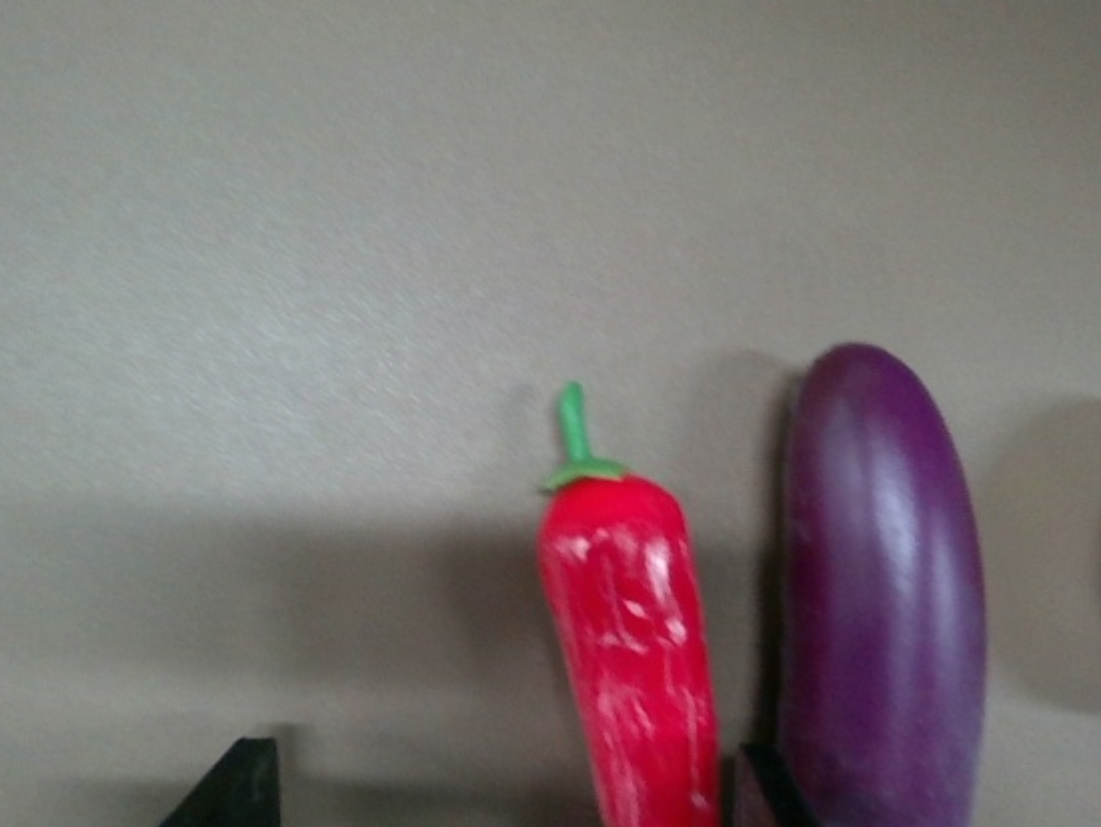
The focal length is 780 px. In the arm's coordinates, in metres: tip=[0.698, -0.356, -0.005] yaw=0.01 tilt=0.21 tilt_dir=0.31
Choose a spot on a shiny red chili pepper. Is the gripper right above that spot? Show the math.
Shiny red chili pepper: at (633, 657)
Going straight down, the gripper lands at: (508, 755)
Error right in the picture: about 0.021 m
Error up in the picture: about 0.027 m
Picture right, in the arm's axes = (cos(yaw), sin(yaw)) = (cos(0.01), sin(0.01)) = (1.000, 0.010)
Picture up, in the arm's axes = (-sin(yaw), cos(yaw)) = (-0.010, 1.000)
Move = error right * picture right + error up * picture up = 0.021 * (1.000, 0.010) + 0.027 * (-0.010, 1.000) = (0.021, 0.027) m
Goal = tip + move = (0.698, -0.356) + (0.021, 0.027) = (0.719, -0.329) m
Distance to move = sqrt(0.021^2 + 0.027^2) = 0.034 m
Lined up (within 0.02 m)? 0.034 >= 0.02, so no
